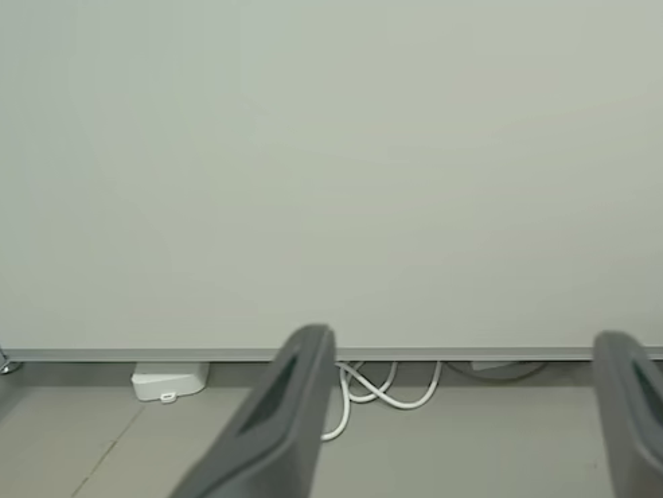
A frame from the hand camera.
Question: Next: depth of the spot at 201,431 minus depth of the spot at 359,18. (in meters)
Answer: approximately 0.219 meters

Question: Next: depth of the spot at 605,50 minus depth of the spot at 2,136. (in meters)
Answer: approximately -0.211 meters

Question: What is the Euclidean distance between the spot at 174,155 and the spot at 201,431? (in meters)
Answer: approximately 0.349 meters

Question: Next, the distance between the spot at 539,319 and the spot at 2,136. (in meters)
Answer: approximately 0.642 meters

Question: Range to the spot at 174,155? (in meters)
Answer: approximately 0.779 meters

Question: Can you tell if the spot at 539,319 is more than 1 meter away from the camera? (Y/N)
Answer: N

